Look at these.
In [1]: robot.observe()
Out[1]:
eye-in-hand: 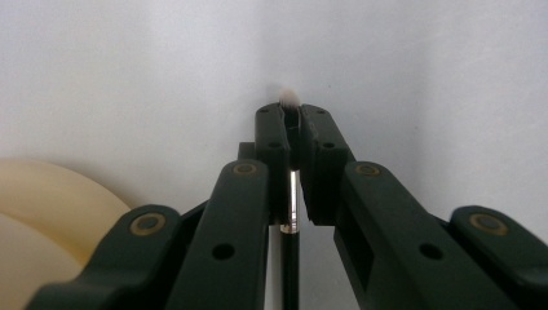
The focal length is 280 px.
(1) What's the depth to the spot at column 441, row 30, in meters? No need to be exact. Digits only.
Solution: 0.10
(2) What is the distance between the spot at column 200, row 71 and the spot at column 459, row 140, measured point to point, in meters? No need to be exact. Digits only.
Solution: 0.10
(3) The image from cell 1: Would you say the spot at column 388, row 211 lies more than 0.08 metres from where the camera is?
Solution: no
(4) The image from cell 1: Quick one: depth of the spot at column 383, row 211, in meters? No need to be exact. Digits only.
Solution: 0.06
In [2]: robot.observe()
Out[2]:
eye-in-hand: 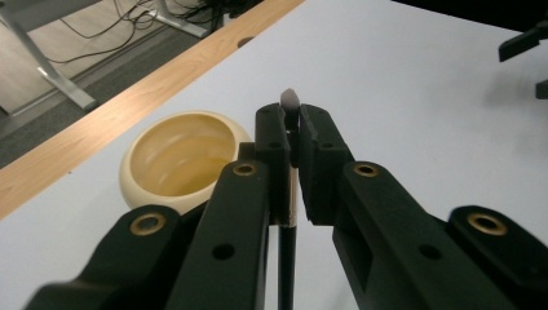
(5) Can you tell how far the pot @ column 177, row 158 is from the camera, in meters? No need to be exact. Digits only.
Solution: 0.26
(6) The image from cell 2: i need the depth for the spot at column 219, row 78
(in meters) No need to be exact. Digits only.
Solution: 0.42
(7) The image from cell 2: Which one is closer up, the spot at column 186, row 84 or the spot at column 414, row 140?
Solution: spot at column 414, row 140
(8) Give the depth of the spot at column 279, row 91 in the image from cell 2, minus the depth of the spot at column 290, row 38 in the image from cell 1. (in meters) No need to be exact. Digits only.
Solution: 0.30
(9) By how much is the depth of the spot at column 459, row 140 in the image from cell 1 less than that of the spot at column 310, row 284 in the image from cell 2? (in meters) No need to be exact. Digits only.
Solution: 0.13
